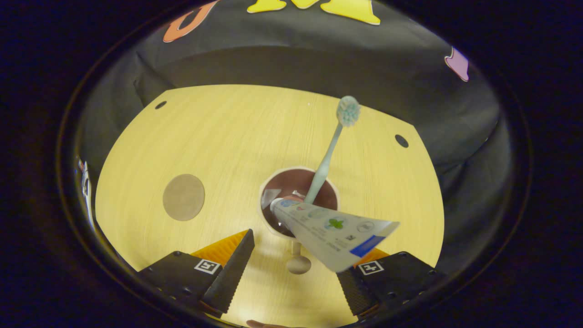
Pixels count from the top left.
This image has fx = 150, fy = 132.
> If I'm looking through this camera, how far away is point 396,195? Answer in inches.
9.9 in from the camera.
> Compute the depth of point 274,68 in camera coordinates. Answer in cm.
About 35.4 cm from the camera.
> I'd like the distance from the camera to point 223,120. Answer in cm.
Roughly 29.9 cm.
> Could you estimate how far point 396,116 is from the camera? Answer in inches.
That's 16.6 in.
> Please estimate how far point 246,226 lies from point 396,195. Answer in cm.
The distance is about 29.6 cm.
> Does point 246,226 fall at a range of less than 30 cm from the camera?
yes
